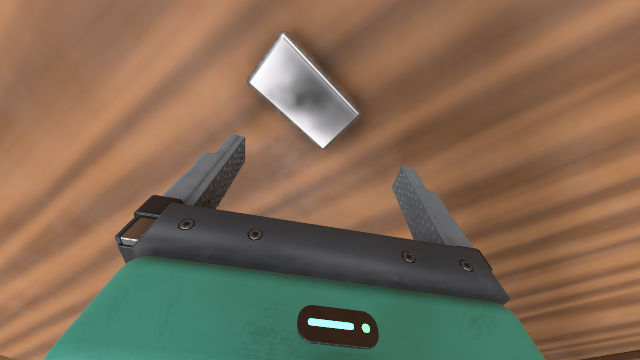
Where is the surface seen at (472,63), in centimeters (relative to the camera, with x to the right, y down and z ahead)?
(10.0, -7.6, 14.8)

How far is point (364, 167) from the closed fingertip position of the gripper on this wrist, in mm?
46

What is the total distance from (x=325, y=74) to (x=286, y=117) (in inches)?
1.46

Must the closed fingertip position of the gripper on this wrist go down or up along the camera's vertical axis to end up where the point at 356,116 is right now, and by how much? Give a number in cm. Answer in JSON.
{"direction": "up", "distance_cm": 3.0}

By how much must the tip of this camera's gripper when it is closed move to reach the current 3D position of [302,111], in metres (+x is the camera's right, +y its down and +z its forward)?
(-0.014, -0.033, -0.015)

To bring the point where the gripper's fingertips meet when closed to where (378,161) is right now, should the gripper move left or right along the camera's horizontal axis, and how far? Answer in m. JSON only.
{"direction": "right", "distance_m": 0.047}

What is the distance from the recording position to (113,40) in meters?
0.145

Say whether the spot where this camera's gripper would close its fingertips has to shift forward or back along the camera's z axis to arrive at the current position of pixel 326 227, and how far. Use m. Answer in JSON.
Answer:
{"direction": "back", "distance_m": 0.085}

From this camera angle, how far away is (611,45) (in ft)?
0.463

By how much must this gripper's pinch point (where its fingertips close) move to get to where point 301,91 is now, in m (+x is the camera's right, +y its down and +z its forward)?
(-0.014, -0.044, -0.021)

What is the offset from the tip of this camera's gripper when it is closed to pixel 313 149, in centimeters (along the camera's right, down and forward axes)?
(-0.8, -1.3, 2.0)

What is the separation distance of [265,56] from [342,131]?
6.6cm

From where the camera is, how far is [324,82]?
0.458 feet

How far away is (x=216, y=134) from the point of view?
0.588ft

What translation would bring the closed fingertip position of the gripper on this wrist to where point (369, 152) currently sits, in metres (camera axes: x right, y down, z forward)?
(0.038, -0.010, 0.021)

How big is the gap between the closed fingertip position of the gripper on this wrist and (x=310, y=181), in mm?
41

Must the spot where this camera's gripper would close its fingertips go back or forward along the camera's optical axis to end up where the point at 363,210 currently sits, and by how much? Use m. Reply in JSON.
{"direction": "forward", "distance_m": 0.055}

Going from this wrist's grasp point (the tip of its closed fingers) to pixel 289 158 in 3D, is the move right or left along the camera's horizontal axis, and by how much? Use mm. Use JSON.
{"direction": "left", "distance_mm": 28}

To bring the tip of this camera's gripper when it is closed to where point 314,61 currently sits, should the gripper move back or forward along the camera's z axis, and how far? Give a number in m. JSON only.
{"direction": "back", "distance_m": 0.029}
